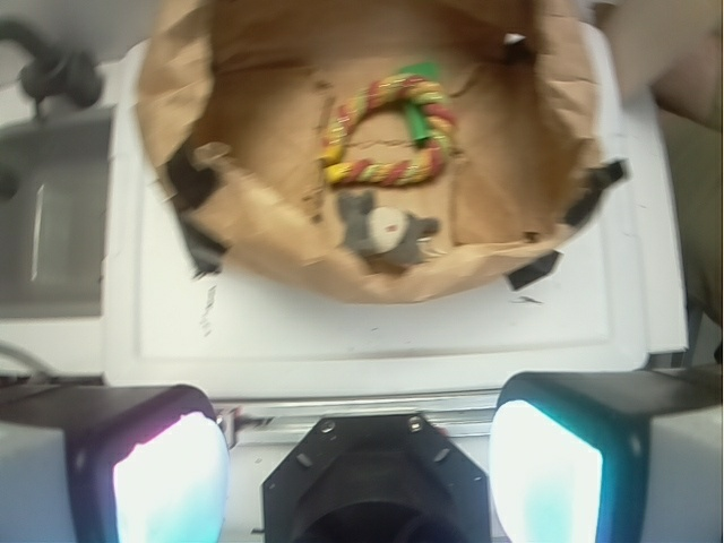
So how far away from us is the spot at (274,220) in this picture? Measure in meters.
around 0.159 meters

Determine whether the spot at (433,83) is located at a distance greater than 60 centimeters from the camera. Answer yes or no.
no

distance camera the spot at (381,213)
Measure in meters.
around 0.239 meters

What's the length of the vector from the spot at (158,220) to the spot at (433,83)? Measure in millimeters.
around 228 millimeters

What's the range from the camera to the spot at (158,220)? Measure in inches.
around 11.3 inches

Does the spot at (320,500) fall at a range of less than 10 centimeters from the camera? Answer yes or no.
no

